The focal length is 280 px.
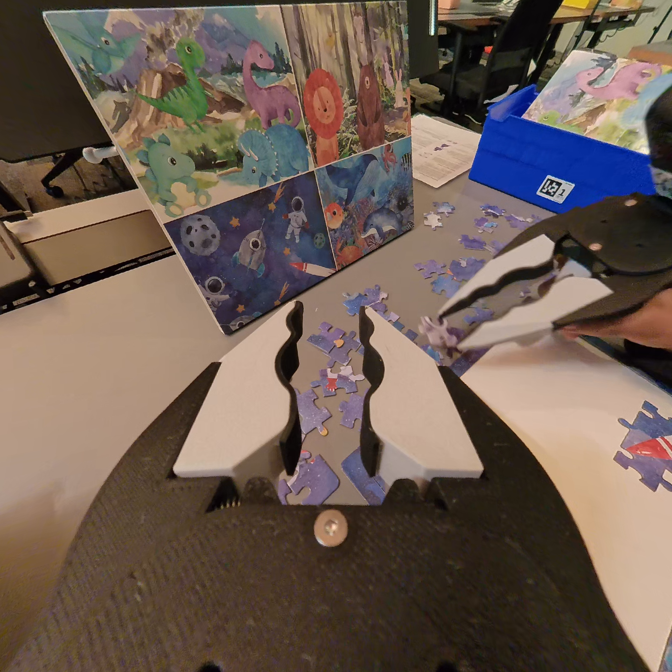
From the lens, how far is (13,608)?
163 mm

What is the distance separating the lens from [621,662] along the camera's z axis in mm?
40

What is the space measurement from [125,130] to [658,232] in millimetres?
356

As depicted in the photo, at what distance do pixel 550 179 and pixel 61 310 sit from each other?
66.1 centimetres

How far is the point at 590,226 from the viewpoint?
8.26 inches

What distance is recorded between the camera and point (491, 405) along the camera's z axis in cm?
25.4

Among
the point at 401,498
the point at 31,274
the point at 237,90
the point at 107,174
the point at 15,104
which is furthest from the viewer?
the point at 107,174

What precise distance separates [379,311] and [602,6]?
4.662 m

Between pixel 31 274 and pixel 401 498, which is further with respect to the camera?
pixel 31 274

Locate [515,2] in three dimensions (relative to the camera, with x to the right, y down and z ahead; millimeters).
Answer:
(1392, -2583, 2184)

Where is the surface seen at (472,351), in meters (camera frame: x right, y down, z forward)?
(0.140, 0.016, 0.288)

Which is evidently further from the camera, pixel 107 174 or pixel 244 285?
pixel 107 174

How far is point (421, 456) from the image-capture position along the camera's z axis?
66 mm

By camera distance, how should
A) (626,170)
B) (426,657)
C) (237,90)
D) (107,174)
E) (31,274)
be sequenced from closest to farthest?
(426,657) < (237,90) < (31,274) < (626,170) < (107,174)

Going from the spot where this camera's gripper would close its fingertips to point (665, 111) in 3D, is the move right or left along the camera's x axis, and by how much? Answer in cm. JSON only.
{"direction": "right", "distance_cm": 16.3}

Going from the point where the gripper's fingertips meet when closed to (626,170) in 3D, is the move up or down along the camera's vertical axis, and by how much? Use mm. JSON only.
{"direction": "up", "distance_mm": 204}

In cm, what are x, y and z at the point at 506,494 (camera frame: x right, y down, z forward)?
(3.6, 3.3, 5.9)

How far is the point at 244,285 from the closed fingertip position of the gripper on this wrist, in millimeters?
152

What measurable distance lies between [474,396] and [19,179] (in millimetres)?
2653

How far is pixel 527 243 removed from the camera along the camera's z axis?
231 mm

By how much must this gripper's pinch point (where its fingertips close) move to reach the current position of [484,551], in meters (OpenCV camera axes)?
(0.025, 0.051, -0.105)

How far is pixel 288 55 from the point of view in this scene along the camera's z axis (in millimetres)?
228

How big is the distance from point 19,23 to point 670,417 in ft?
1.807

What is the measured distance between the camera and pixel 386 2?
0.862ft

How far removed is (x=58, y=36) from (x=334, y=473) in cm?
31.3

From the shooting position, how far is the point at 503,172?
1.527ft

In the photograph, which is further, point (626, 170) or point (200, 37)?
point (626, 170)
